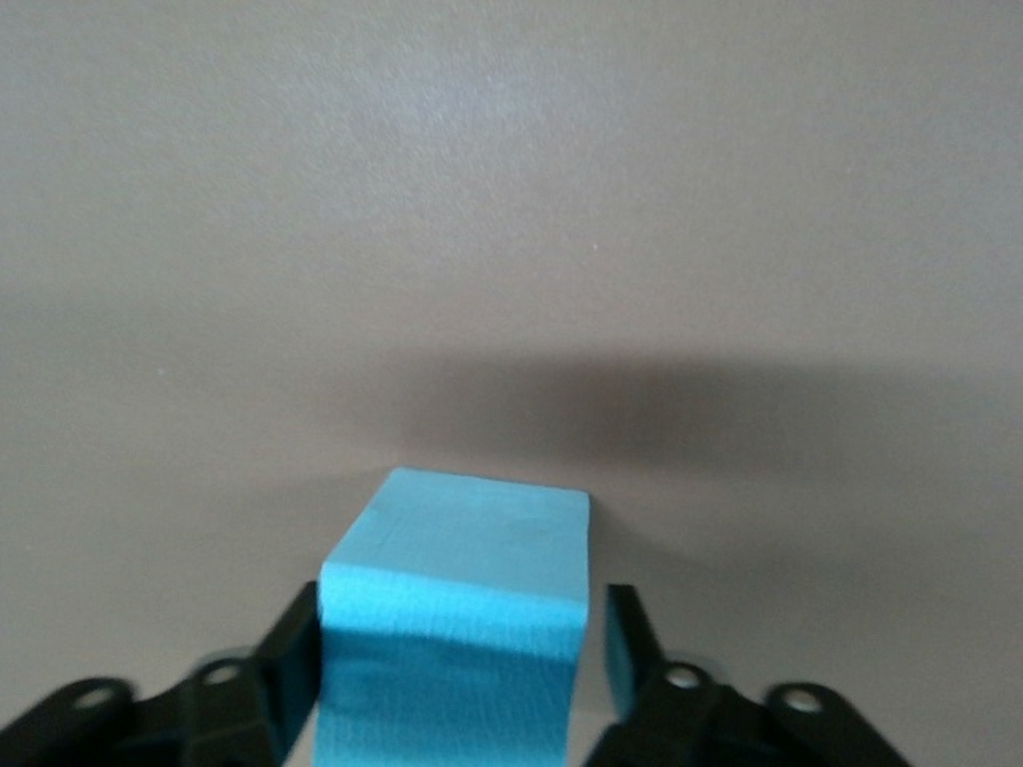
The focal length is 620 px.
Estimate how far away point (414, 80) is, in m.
0.169
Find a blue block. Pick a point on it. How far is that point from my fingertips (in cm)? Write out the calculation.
Where the fingertips would meet: pixel (474, 611), depth ~ 16.4 cm
Blue block: pixel (453, 587), depth ~ 13.3 cm
Forward = object depth - fingertip depth = 13.3 - 16.4 = -3.1 cm
Right of the fingertips ~ -0.3 cm
Down from the fingertips ~ -1.6 cm
Distance = sqrt(forward**2 + right**2 + down**2) = sqrt((-3.1)**2 + (-0.3)**2 + (-1.6)**2) = 3.5 cm
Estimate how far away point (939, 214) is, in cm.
16.4
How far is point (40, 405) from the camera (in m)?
0.198
